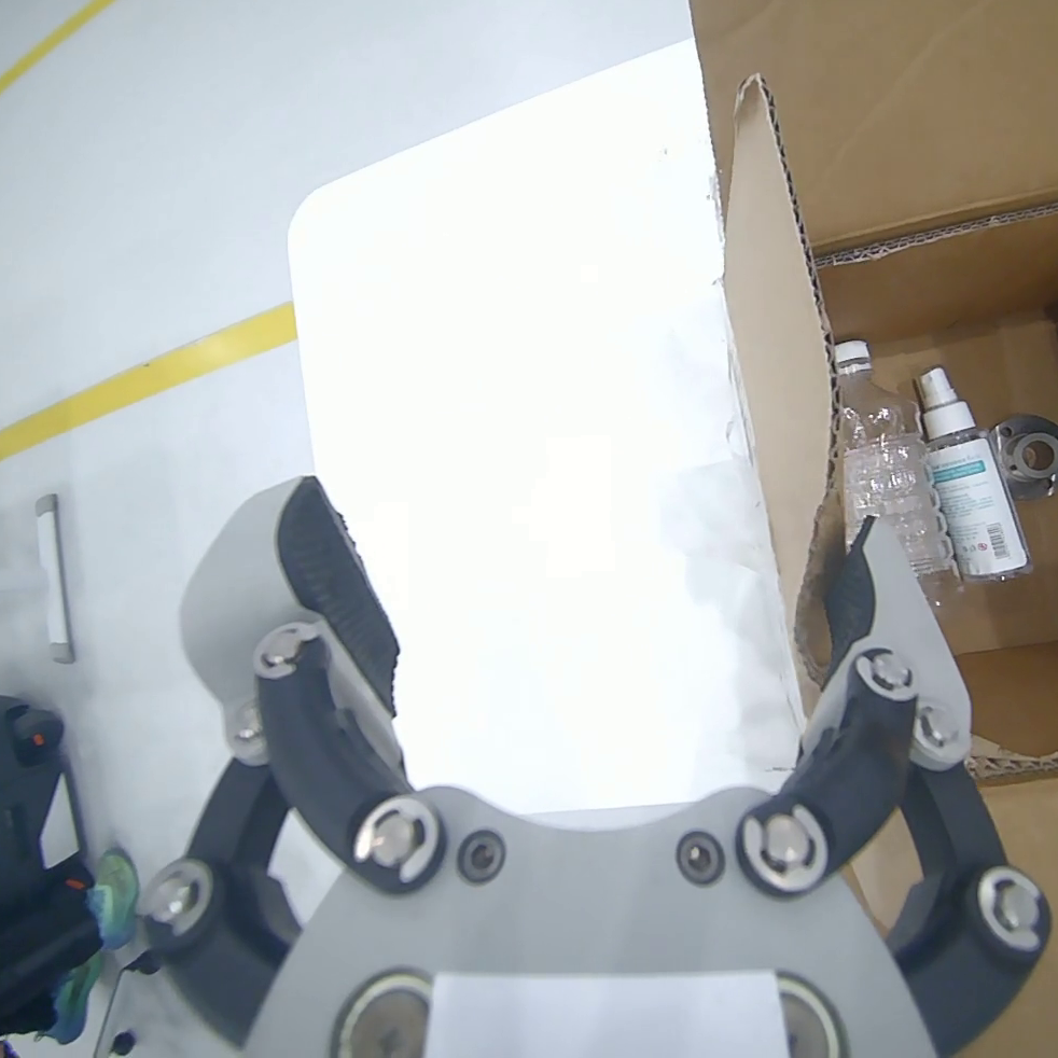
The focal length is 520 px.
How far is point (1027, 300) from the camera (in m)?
0.313
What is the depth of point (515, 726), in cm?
42.0
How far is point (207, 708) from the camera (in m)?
1.221
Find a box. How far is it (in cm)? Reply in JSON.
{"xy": [986, 99], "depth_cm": 18.2}
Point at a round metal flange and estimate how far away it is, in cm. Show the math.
Position in the image: (1033, 447)
Endpoints: (1028, 415), (1044, 496)
Apparent size = sqrt((1044 - 1028)**2 + (496 - 415)**2) = 83 px
Physical size ~ 5.3 cm
Distance = focal length * physical size / apparent size = 520 * 5.3 / 83 = 33.2 cm
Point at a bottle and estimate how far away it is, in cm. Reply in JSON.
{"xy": [886, 478], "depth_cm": 31.7}
